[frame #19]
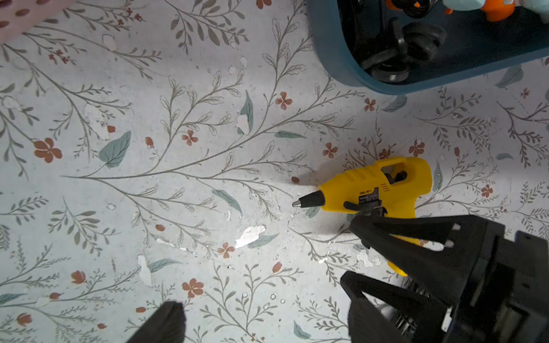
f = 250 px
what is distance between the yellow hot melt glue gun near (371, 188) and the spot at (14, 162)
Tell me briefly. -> roughly 29.2cm
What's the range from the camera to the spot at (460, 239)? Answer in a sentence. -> It's 16.2cm away.
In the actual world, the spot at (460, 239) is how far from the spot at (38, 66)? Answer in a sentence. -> The distance is about 31.4cm.
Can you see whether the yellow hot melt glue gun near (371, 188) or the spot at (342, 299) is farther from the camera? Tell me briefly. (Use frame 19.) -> The spot at (342, 299), by depth.
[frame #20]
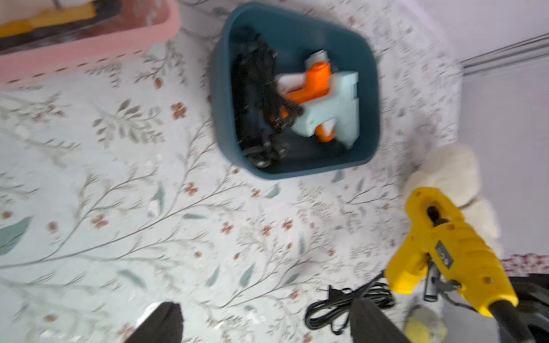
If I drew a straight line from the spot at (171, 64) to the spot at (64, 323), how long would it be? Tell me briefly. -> Approximately 23.8cm.
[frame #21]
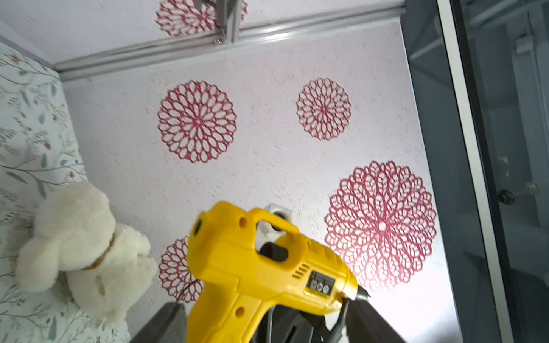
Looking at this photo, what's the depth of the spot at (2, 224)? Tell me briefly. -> Maybe 33.0cm.
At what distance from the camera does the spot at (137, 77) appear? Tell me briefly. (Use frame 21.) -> About 64.4cm.
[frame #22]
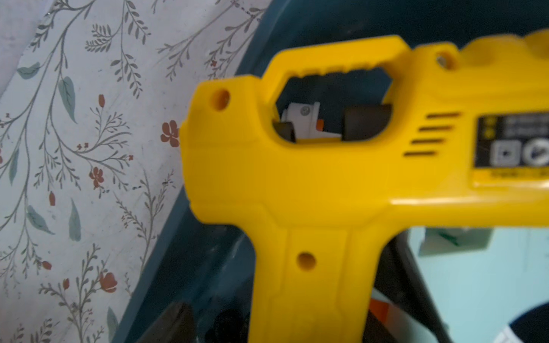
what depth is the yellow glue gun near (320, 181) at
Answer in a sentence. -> Its depth is about 6.0cm.
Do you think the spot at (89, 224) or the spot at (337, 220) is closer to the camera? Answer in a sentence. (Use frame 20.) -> The spot at (89, 224) is nearer the lens.
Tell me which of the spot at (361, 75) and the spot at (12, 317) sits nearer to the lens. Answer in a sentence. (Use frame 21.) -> It looks like the spot at (12, 317) is nearer.
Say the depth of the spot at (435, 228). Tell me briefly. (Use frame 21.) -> Approximately 85.4cm.
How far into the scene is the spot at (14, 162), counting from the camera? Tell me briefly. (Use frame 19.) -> Around 19.6cm.
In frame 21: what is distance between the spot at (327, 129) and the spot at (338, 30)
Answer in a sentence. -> That's roughly 27.8cm.
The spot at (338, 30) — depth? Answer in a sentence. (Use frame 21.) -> The depth is 75.9cm.
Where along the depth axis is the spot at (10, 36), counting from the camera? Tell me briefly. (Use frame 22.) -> 20.4cm, roughly.
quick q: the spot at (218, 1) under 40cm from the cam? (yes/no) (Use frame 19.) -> Yes.
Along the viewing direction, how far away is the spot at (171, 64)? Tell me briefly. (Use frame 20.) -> 25.7cm.
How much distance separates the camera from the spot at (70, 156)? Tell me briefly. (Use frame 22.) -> About 18.9cm.
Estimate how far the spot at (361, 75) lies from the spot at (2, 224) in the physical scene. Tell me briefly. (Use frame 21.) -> Somewhere around 84.3cm.
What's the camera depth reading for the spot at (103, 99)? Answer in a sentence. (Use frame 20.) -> I'd say 22.5cm.
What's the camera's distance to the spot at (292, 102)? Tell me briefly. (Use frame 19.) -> Looks like 22.3cm.
